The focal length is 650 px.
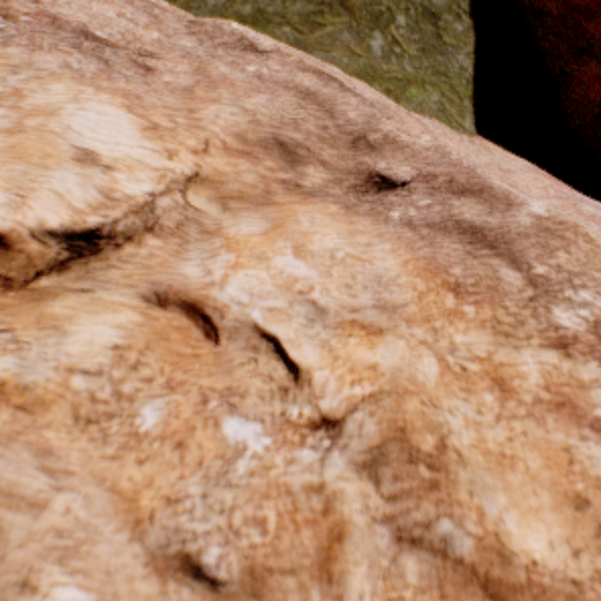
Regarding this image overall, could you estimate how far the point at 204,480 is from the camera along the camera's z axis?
12.2 metres

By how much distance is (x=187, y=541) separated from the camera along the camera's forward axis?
11.6 meters

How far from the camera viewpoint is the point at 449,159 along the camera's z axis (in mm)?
17799

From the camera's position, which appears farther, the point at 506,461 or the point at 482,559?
the point at 506,461

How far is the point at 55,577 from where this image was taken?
10.9 meters

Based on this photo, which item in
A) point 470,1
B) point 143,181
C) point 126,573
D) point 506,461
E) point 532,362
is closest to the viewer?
point 126,573

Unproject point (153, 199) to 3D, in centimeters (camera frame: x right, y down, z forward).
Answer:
(-332, -247, 1593)

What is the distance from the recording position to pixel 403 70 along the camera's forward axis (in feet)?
79.1

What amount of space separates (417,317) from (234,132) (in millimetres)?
7410

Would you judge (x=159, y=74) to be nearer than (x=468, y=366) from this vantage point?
No

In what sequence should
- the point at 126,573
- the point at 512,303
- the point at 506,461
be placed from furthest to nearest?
the point at 512,303
the point at 506,461
the point at 126,573

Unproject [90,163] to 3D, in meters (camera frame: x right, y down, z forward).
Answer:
(-4.69, -3.27, 15.74)

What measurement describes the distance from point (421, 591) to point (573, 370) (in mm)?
5247

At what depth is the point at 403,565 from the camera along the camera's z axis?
1139 centimetres

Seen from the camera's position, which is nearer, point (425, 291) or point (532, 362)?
point (532, 362)

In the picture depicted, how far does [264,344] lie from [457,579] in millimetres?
5688

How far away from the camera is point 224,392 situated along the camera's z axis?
523 inches

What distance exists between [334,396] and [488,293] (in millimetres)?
4270

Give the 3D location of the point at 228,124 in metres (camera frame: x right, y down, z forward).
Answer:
(-1.88, -4.87, 17.84)

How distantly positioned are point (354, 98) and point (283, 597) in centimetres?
1406

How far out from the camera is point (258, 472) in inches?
484

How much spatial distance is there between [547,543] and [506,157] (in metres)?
15.6

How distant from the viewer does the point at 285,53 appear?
20824 mm
